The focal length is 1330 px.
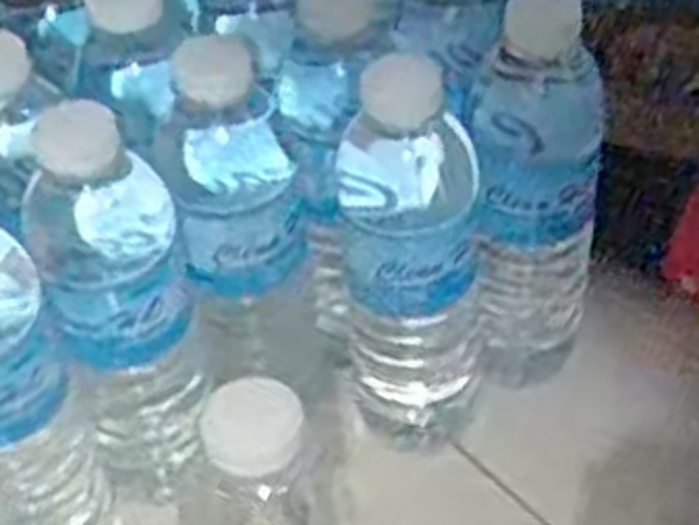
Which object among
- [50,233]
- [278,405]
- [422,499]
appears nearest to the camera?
[278,405]

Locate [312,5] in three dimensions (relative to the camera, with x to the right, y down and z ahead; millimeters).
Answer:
(-17, -119, 632)

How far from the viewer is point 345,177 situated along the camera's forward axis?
1.962 ft

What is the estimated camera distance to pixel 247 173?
24.20 inches

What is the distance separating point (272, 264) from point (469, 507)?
0.15 m

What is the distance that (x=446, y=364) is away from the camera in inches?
25.43

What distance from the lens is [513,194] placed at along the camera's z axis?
580 mm

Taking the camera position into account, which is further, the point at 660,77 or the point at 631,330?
the point at 660,77

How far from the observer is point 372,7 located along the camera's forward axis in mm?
611

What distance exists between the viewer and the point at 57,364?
543 mm

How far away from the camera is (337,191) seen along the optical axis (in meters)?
0.60

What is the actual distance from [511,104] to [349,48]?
80 mm

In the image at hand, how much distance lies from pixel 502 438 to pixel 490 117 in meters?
0.15

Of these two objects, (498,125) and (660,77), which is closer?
(498,125)

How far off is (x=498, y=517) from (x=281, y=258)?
0.16 meters

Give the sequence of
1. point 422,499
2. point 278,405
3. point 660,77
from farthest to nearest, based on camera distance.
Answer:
point 660,77 > point 422,499 > point 278,405

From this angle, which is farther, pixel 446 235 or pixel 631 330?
pixel 631 330

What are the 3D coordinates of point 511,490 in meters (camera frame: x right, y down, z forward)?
(0.077, 0.109, 0.629)

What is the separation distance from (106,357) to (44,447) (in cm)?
6.8

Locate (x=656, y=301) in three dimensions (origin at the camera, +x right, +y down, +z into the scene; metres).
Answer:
(0.155, 0.020, 0.665)

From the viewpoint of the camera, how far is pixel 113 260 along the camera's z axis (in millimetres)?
544

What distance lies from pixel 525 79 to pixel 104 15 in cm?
19.3

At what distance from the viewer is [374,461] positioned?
61.7 centimetres
